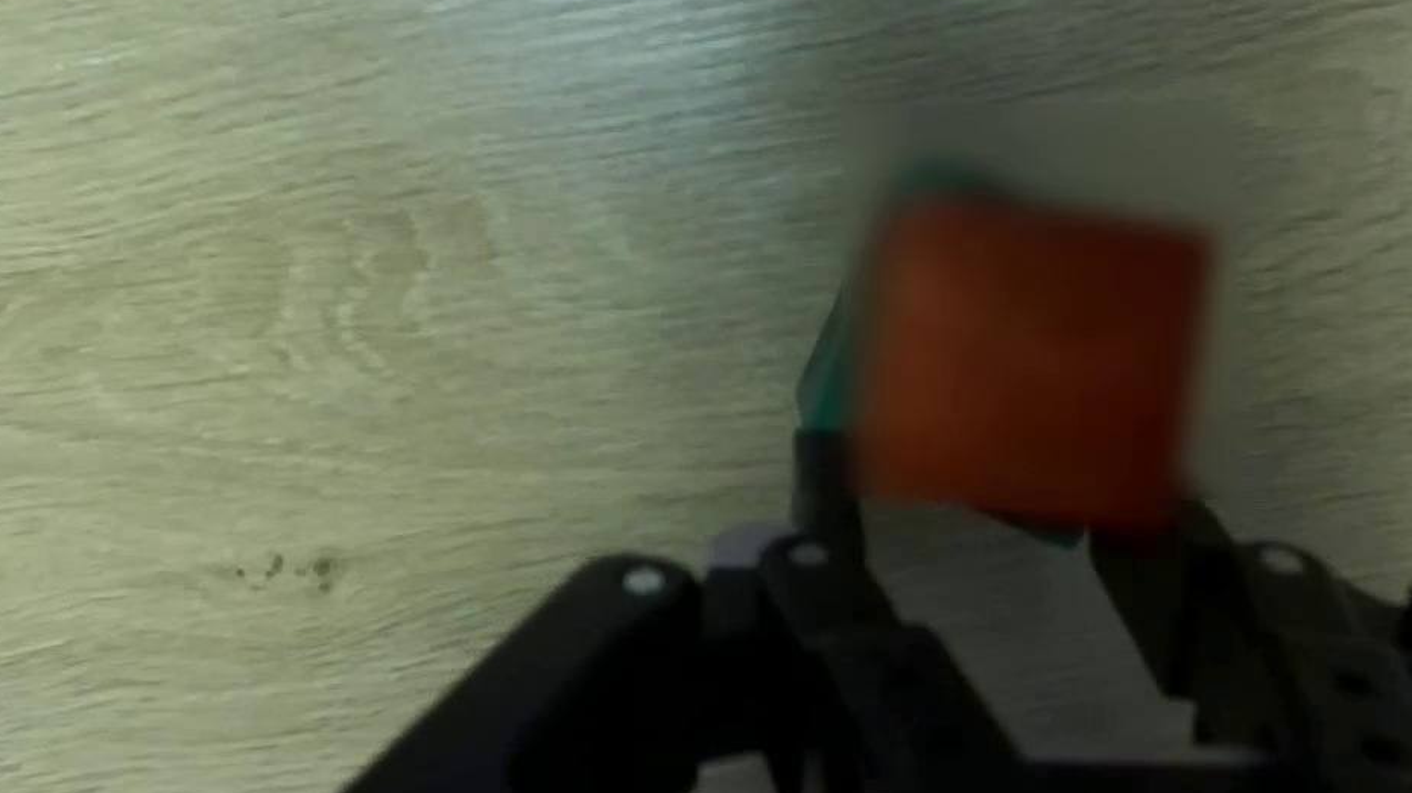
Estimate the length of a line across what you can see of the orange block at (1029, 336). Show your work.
Physical size ≈ 4.2 cm
Endpoints: (1005, 514), (1047, 206)
Apparent size = √((1047 - 1005)² + (514 - 206)²) = 311 px
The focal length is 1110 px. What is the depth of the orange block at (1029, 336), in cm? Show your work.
Depth = focal length · physical size / apparent size = 1110 · 4.2 / 311 = 15.0 cm
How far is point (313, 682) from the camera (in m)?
0.241
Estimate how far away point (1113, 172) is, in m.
0.223
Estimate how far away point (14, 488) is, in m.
0.236
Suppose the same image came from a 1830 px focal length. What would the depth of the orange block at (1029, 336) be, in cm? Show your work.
Depth = focal length · physical size / apparent size = 1830 · 4.2 / 311 = 24.7 cm
